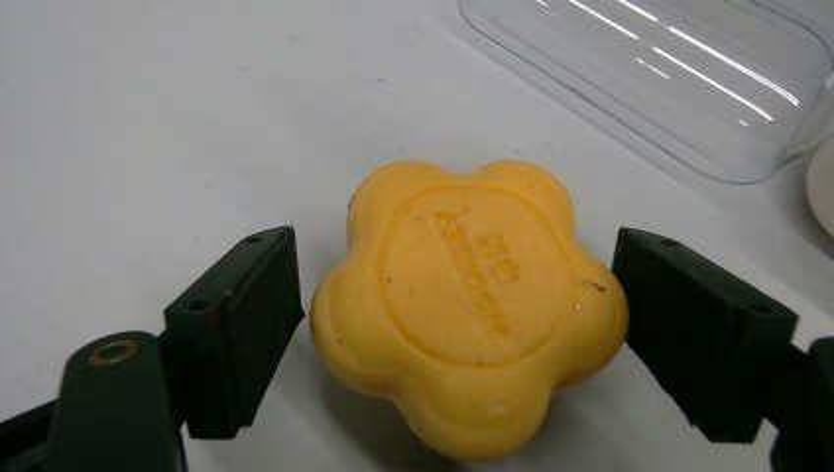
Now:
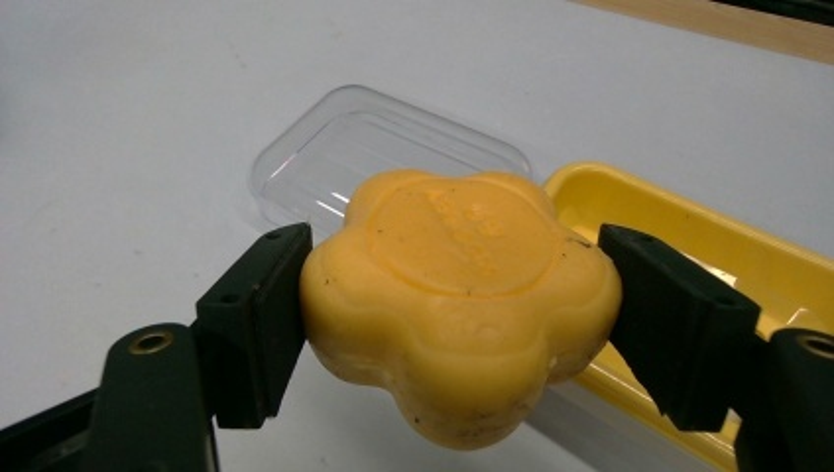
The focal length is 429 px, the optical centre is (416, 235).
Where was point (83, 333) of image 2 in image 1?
[228, 126]
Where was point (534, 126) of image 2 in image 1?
out of view
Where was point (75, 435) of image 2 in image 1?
on the gripper
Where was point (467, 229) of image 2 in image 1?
moved
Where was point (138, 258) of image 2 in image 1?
[296, 46]
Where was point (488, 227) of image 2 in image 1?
moved
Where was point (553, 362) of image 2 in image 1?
on the gripper
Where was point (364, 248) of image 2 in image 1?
moved
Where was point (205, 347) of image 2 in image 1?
on the gripper
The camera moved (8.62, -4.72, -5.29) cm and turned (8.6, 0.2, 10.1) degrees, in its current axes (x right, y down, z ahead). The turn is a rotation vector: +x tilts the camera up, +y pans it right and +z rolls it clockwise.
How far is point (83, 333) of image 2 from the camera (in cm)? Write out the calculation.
Same point in image 1: (228, 126)
Lens distortion: small
Without the rotation = (228, 126) rotated by (-8.6, -0.2, -10.1) degrees = (220, 226)
Parallax in x = 220 - 83 = 137 px
Pixels from centre = 220 - 416 = -196 px
Depth = (focal length * move right - pixels from centre * move ahead) / parallax = (429 * 8.62 - (-196) * (-5.29)) / 137 = (3697.98 - 1036.84) / 137 = 2661.14 / 137 = 19.4 cm
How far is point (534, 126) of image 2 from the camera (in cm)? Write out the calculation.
Same point in image 1: out of view, so can't triangulate
Depth ≈ 25.3 cm
